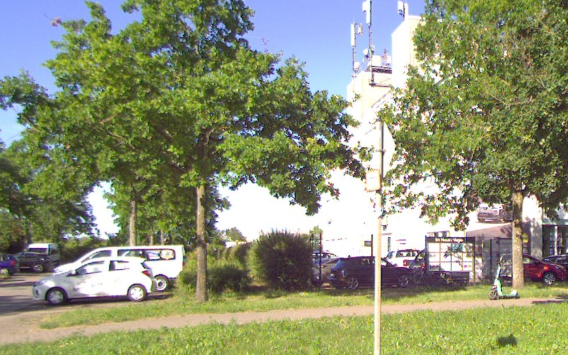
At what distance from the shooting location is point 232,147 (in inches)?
553

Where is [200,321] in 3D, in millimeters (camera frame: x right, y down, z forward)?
(-1554, 2652, 12057)

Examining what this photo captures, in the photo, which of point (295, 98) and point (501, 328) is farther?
point (295, 98)

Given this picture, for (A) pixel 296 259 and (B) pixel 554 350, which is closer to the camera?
(B) pixel 554 350

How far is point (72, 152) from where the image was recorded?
51.5 feet

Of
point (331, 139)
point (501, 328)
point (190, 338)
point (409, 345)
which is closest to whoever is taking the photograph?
point (409, 345)

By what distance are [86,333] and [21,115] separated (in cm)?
679

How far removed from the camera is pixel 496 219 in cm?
3455

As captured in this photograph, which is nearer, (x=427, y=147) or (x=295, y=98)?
(x=295, y=98)

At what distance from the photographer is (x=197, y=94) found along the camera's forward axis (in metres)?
15.9

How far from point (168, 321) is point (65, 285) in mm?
9779

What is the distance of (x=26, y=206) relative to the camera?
148 ft

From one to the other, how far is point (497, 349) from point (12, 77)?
12758 millimetres

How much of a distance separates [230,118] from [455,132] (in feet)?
25.7

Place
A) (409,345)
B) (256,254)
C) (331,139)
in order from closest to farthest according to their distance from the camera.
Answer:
1. (409,345)
2. (331,139)
3. (256,254)

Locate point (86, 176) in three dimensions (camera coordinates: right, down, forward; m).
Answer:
(-5.16, 0.05, 17.85)

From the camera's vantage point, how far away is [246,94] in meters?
14.7

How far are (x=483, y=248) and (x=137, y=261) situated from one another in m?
16.8

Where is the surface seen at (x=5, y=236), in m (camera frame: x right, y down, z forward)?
(-23.09, 5.05, 57.28)

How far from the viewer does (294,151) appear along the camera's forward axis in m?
15.4

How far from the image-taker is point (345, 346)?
30.2 ft

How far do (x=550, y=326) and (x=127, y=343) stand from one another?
24.0 ft

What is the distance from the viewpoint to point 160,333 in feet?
35.5
